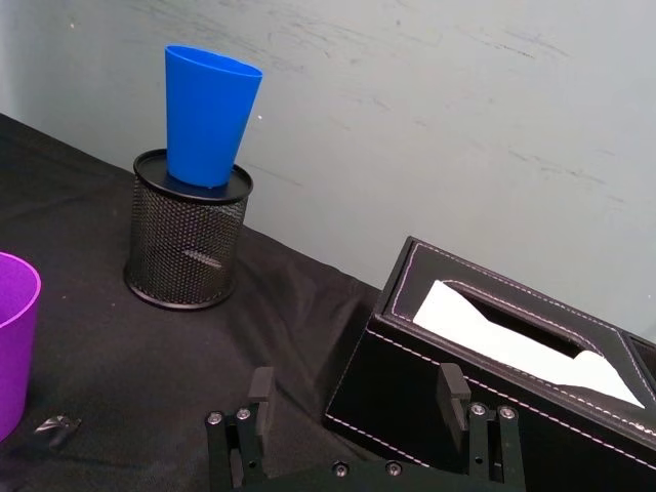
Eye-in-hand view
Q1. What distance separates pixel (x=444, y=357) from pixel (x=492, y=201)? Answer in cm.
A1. 50.2 cm

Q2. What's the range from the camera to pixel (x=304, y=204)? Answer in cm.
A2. 75.2 cm

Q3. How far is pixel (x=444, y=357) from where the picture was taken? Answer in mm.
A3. 208 mm

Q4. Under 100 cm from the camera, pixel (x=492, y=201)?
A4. yes

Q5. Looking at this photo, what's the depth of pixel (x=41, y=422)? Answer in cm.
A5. 20.8 cm

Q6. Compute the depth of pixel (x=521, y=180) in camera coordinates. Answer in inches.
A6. 24.5 in

